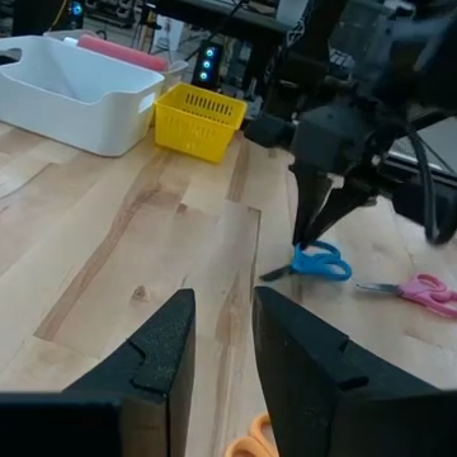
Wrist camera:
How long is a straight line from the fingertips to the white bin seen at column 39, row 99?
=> About 0.430 metres.
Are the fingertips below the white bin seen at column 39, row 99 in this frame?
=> Yes.
